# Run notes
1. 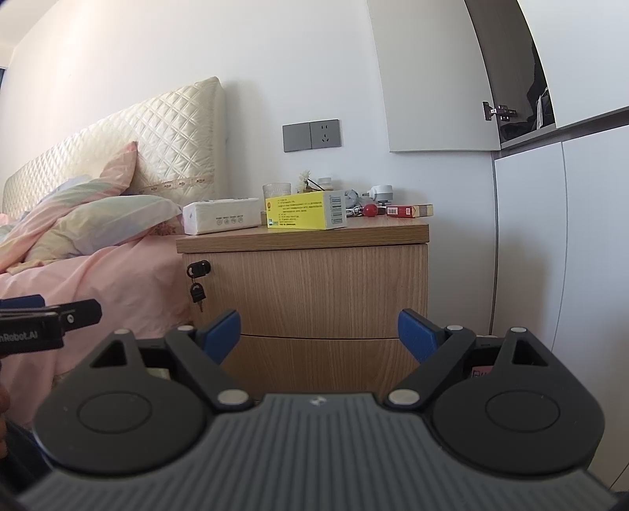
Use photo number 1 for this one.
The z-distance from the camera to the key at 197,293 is 43.8 centimetres.
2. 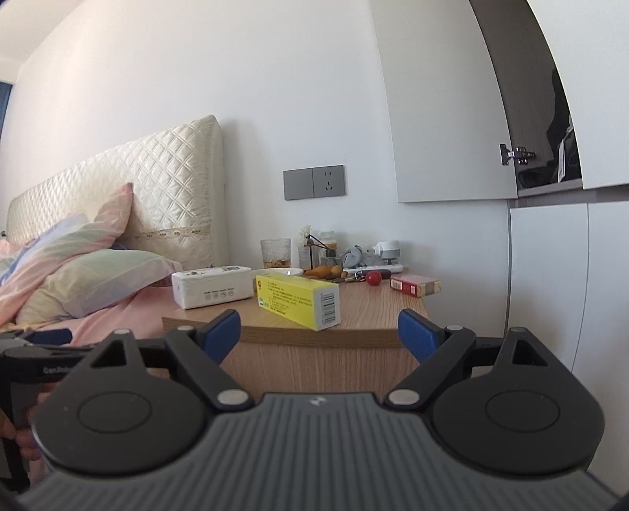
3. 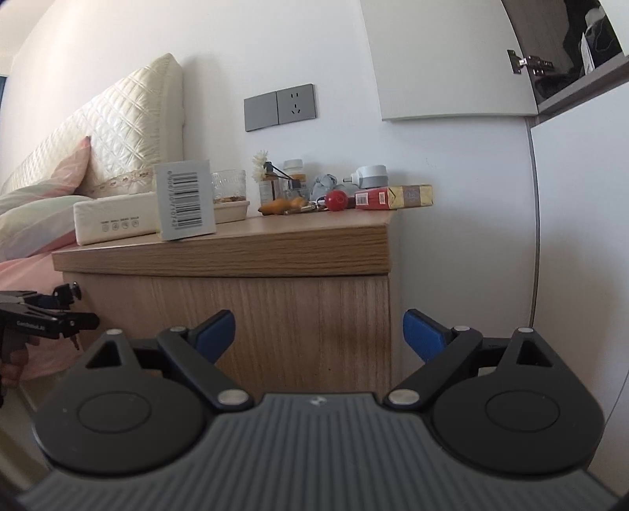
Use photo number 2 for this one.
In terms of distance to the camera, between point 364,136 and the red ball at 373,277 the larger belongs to point 364,136.
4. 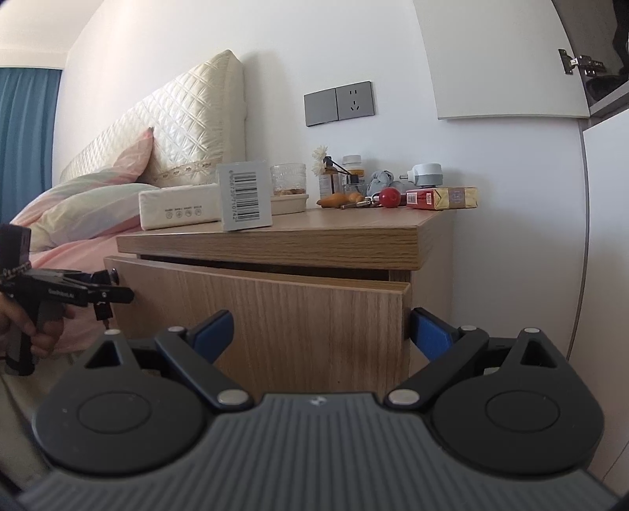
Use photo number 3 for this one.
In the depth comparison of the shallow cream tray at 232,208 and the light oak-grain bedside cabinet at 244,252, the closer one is the light oak-grain bedside cabinet.
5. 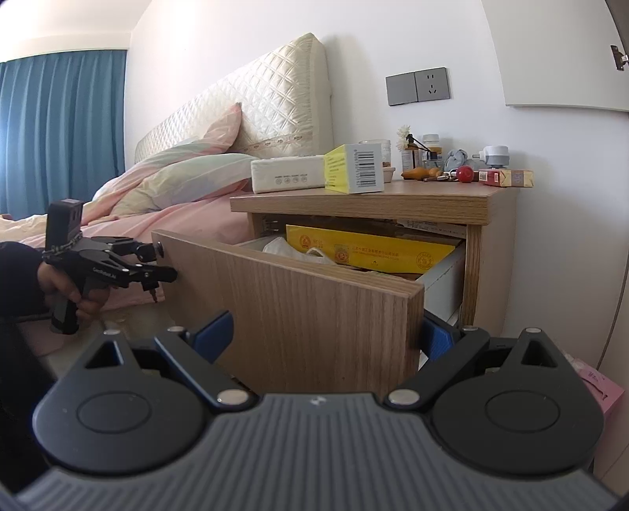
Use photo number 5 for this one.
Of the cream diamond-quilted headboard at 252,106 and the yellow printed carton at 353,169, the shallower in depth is the yellow printed carton.
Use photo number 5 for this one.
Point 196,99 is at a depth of 111.5 centimetres.
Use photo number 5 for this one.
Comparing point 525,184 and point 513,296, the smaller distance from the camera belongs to point 525,184.
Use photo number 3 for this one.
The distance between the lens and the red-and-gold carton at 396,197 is 26.4 centimetres.
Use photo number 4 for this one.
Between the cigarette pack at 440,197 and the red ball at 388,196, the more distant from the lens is the red ball.
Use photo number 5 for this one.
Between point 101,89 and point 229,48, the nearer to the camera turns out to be point 229,48.
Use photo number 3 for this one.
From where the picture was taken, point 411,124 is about 54.6 centimetres away.
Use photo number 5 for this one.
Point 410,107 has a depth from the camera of 67.1 centimetres.
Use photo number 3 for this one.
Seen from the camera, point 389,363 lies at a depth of 15.5 centimetres.
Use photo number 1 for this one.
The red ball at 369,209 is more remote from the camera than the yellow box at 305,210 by 19.5 centimetres.
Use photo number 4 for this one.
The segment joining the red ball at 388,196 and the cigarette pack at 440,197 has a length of 12.8 centimetres.
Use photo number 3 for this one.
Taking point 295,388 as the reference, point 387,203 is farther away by 8.5 centimetres.
